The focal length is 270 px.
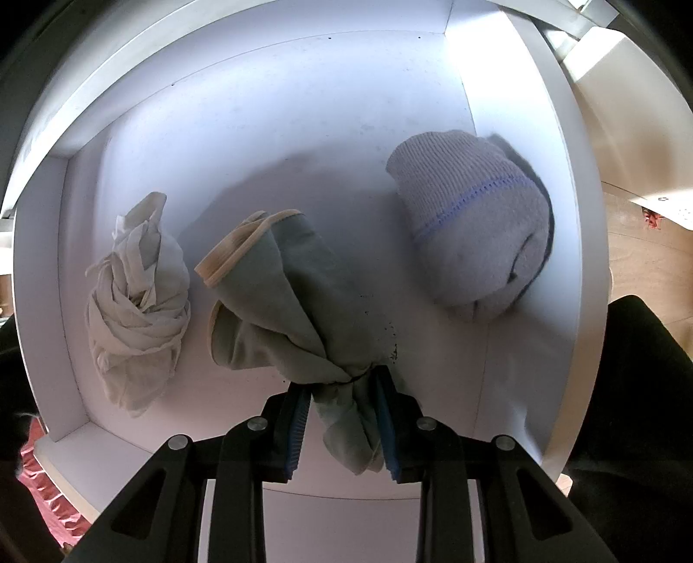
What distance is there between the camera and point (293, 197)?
14.5cm

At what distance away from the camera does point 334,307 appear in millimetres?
101

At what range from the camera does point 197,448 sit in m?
0.064

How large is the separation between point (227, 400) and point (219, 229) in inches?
4.32

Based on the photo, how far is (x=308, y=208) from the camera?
0.474 feet

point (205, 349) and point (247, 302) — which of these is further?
point (205, 349)

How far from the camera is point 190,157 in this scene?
0.148 metres

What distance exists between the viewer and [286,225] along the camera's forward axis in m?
0.097

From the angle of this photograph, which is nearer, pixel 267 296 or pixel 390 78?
pixel 267 296

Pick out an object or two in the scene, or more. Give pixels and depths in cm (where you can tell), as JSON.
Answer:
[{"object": "twisted white cloth", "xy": [139, 303]}, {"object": "white drawer", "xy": [260, 143], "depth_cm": 14.3}, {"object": "wooden floor", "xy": [646, 260]}, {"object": "rolled grey sock", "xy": [472, 221]}]

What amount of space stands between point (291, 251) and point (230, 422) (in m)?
0.128

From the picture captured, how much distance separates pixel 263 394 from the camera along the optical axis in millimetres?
150

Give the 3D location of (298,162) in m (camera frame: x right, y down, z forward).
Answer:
(-0.026, -0.082, 0.142)

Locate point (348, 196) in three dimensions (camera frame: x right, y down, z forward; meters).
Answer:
(0.004, -0.058, 0.142)

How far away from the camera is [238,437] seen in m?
0.067

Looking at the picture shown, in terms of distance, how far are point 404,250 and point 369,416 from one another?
8.8 cm

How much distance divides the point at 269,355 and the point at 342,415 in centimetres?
3.7
